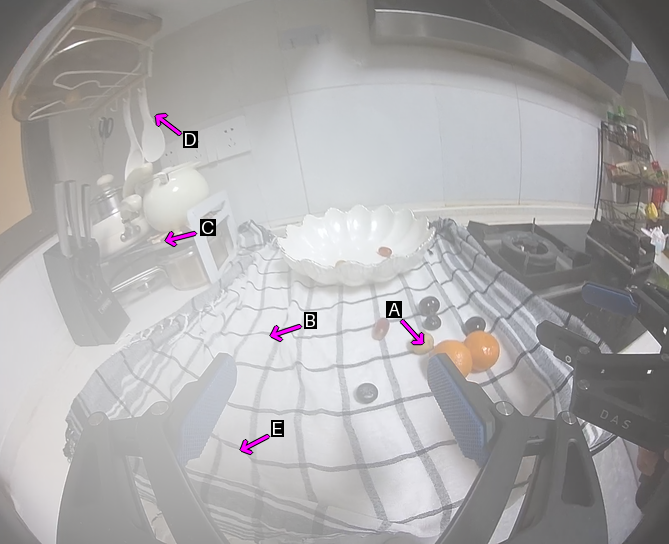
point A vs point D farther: Point D
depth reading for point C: 417mm
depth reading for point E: 199mm
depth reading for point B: 342mm
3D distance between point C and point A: 465mm
